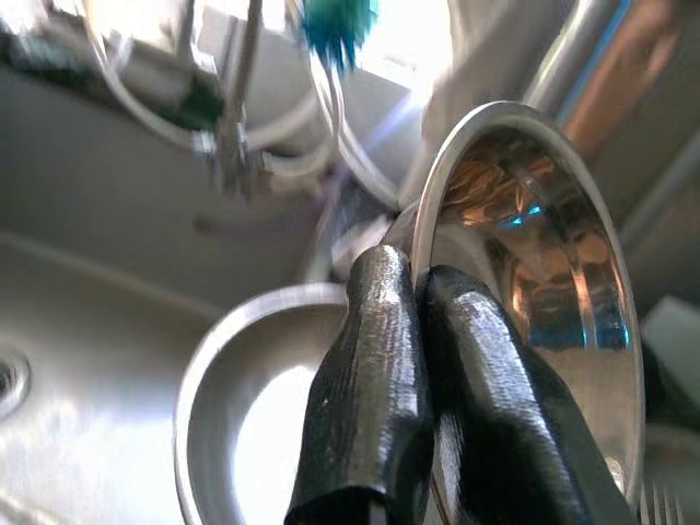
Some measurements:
The point at x=138, y=103 nearer to the lens than the tilted steel plate @ x=546, y=284?
no

The point at x=656, y=499 nearer to the lens than the point at x=300, y=298?
no

The point at x=459, y=141 nearer to the lens than the point at x=65, y=72?
yes

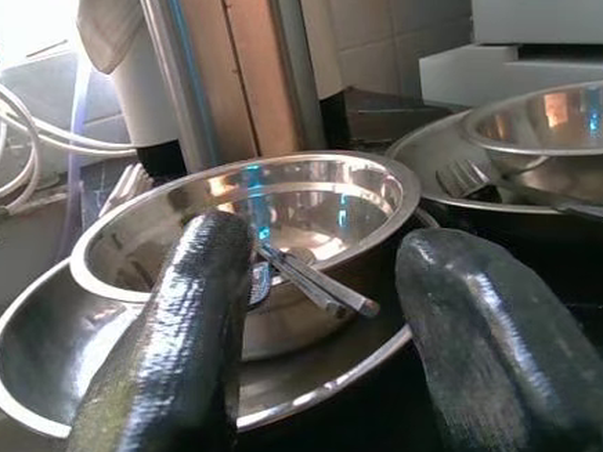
The point at x=47, y=355 nearer to the lens than the bowl @ x=263, y=206?
yes

The point at x=274, y=274 nearer to the lens than the point at x=6, y=161?
yes

The point at x=563, y=53 nearer to the lens than the point at x=494, y=285?
no

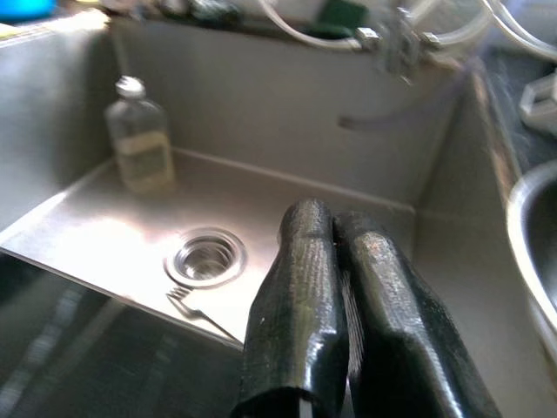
The point at x=553, y=106 nearer to the lens than the drain @ x=206, y=254?
yes

The point at x=533, y=333 nearer to the lens than the point at x=12, y=54?
yes

The point at x=127, y=14 nearer to the lens than the fork @ x=196, y=308?
no

